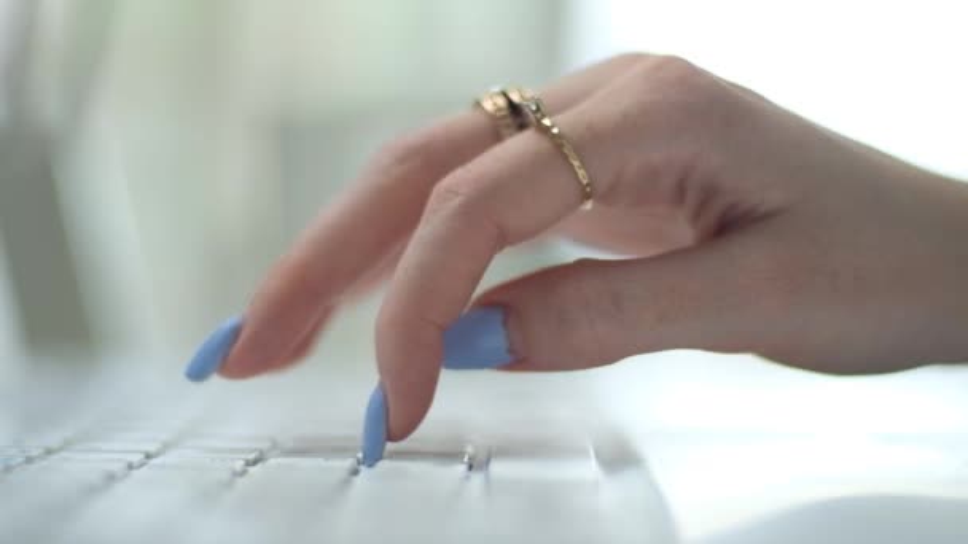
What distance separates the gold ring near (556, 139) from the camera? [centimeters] 15.7
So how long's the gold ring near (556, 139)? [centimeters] 1.9
